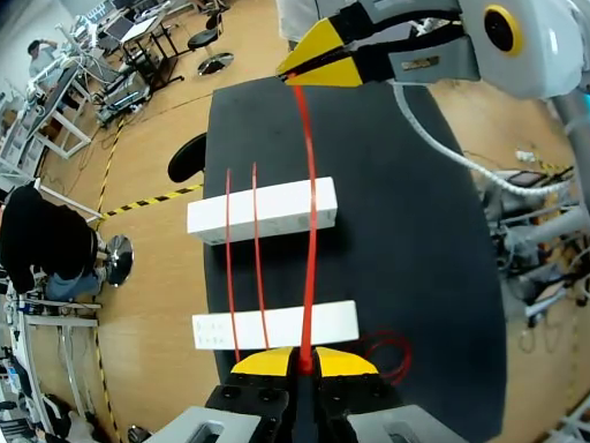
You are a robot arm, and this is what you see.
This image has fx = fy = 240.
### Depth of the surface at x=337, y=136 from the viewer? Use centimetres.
58.5 centimetres

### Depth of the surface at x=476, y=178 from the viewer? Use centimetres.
131.6 centimetres

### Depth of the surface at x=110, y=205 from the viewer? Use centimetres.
159.4 centimetres

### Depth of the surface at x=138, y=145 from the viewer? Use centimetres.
174.0 centimetres

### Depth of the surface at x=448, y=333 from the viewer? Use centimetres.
40.8 centimetres

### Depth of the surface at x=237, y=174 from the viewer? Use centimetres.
58.1 centimetres

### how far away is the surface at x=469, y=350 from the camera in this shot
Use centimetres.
38.5 centimetres

